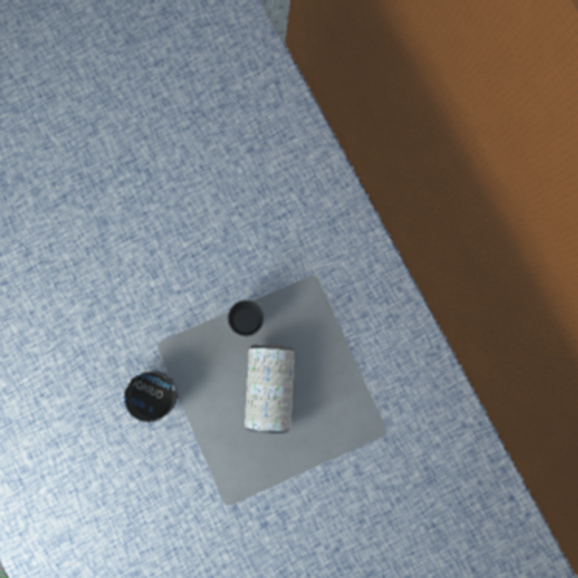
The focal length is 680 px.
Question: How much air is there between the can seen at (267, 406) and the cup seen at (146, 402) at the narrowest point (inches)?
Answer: 4.0

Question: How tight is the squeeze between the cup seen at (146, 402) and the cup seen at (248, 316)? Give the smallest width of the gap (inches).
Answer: 4.5

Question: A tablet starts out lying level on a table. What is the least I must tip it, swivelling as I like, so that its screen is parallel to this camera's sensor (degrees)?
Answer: 7

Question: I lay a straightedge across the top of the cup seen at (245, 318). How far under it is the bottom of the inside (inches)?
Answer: 2.1

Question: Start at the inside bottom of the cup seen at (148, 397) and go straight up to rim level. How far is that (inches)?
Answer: 2.1

